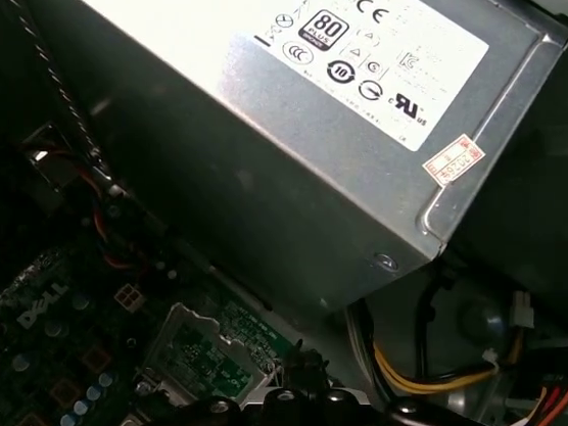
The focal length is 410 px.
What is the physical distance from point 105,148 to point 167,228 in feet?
0.184

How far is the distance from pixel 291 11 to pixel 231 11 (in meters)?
0.015

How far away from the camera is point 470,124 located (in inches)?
3.75

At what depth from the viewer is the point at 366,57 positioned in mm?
98

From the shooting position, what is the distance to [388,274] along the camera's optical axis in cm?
9.9

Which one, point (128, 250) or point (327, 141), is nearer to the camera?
point (327, 141)

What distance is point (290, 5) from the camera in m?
0.101

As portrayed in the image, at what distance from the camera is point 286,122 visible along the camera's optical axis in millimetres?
89

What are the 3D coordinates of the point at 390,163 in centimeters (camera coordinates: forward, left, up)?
(8.8, -2.3, 1.1)

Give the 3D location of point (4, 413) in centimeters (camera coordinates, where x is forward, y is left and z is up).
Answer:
(17.9, 12.7, -9.1)

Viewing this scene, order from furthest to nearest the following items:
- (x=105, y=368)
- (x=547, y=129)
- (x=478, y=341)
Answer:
(x=478, y=341) > (x=105, y=368) > (x=547, y=129)

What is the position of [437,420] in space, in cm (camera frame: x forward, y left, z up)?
(9.8, -3.7, -5.0)

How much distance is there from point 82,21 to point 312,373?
124 mm

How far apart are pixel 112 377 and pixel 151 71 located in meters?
0.150

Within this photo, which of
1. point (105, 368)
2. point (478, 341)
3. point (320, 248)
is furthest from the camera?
point (478, 341)

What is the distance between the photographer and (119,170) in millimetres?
209

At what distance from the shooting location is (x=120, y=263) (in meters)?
0.209

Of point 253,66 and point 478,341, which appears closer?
point 253,66

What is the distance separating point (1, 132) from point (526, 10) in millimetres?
200

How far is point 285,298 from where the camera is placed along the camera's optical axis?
184mm

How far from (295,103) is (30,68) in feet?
0.411

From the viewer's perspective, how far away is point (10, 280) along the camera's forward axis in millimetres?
199
